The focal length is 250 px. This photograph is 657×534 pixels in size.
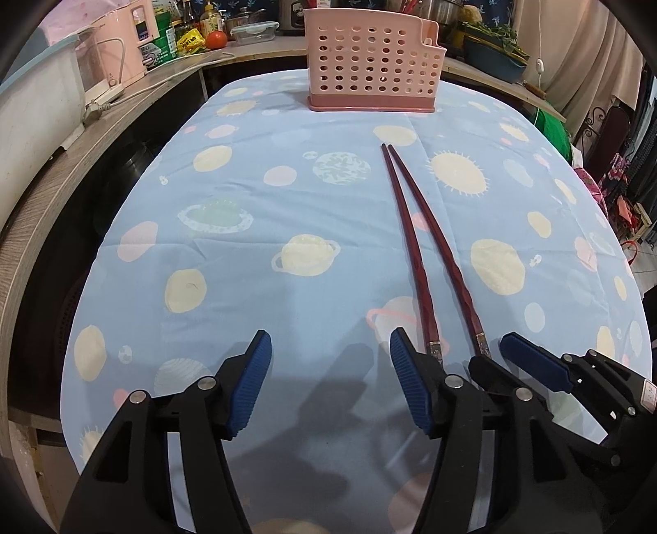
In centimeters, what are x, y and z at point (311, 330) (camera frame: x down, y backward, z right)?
(3.7, -14.2, -1.0)

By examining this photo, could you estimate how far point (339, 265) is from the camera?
16.5 cm

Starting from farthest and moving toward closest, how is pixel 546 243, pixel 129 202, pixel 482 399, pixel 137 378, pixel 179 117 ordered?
pixel 179 117 → pixel 129 202 → pixel 546 243 → pixel 137 378 → pixel 482 399

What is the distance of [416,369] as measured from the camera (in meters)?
0.086

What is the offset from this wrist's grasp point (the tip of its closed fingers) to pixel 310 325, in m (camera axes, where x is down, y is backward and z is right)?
(0.000, -0.013, -0.011)

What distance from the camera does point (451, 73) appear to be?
1.464 feet

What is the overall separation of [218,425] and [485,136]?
1.319 feet

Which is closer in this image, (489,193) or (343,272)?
(343,272)

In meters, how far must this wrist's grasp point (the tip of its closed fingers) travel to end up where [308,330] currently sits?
0.017

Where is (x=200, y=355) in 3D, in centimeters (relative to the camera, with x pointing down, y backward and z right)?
(5.4, -13.1, -7.8)

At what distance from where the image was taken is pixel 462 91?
390 millimetres

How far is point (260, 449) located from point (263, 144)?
0.268 metres

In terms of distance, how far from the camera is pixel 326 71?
0.243 metres

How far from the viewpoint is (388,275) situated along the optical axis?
0.529ft

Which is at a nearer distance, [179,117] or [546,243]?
[546,243]

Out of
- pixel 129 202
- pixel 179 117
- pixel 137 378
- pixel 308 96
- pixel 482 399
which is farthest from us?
pixel 179 117

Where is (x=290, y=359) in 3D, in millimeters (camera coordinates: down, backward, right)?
(52, -133, -21)

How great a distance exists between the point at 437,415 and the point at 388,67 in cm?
34.6

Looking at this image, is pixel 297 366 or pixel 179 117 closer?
pixel 297 366

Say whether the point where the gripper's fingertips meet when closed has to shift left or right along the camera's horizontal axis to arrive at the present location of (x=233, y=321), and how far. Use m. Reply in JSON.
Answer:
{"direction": "left", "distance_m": 0.058}

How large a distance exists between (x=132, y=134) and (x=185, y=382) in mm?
531

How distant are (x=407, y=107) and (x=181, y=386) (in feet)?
1.293

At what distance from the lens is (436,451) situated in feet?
0.338

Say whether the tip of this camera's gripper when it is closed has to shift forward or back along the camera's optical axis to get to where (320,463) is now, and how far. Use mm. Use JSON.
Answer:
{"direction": "back", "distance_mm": 28}

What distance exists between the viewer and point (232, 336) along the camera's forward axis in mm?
139

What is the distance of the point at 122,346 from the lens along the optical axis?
0.423ft

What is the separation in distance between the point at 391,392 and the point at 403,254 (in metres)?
0.092
